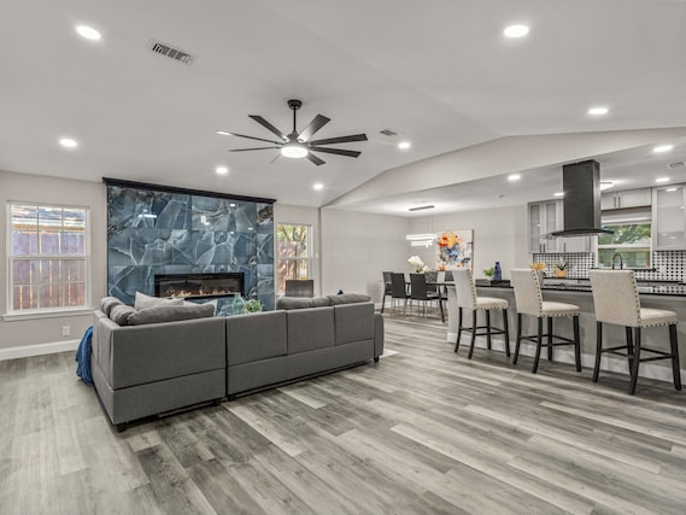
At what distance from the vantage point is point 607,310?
141 inches

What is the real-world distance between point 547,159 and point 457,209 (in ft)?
13.2

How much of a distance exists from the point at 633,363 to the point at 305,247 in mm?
6390

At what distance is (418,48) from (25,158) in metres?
5.10

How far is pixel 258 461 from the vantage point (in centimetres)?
231

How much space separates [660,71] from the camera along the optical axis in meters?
2.67

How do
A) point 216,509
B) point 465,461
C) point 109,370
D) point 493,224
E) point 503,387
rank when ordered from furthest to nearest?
point 493,224
point 503,387
point 109,370
point 465,461
point 216,509

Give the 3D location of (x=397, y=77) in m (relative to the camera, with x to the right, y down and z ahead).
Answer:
(0.49, -1.63, 3.36)

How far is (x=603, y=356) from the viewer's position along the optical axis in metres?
4.09

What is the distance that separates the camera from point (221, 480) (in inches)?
83.2

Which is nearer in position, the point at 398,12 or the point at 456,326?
the point at 398,12

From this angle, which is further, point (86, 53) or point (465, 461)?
point (86, 53)

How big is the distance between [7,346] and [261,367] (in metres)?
4.07

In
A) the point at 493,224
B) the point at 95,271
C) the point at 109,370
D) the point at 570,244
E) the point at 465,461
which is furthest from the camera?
the point at 493,224

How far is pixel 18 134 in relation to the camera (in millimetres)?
4263

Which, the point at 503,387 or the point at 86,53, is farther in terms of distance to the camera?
the point at 503,387

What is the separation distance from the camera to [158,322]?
3.03m

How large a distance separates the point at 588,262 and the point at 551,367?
150 inches

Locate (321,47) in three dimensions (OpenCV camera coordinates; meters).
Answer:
(-0.17, -1.64, 2.91)

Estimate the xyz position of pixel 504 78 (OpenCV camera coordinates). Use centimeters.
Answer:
(136, -150, 310)

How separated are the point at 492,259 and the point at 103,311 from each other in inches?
301

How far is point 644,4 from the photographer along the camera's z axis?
1985 millimetres

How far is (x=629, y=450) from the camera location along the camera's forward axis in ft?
7.78
